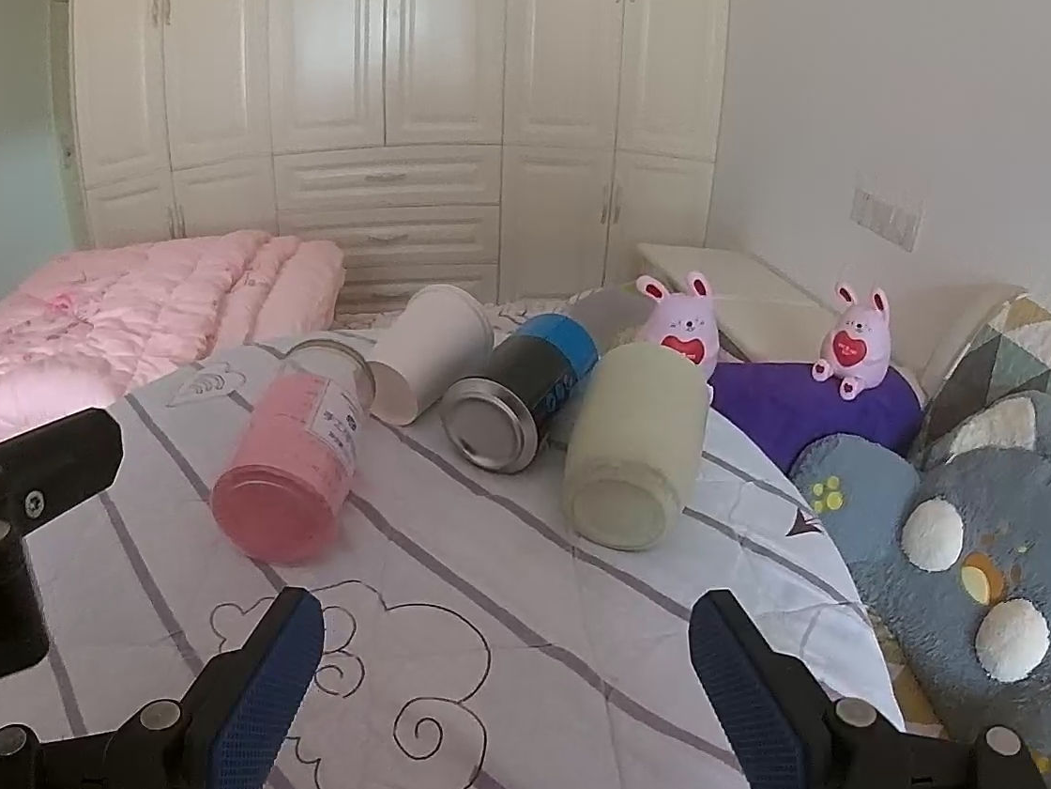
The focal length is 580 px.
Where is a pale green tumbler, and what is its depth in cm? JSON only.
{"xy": [642, 425], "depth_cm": 28.5}
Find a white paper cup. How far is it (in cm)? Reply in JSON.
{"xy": [438, 340], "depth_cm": 38.6}
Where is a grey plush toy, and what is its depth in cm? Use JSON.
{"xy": [975, 611], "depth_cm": 47.6}
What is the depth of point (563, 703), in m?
0.22
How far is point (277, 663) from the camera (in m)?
0.09
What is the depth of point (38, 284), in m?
1.14
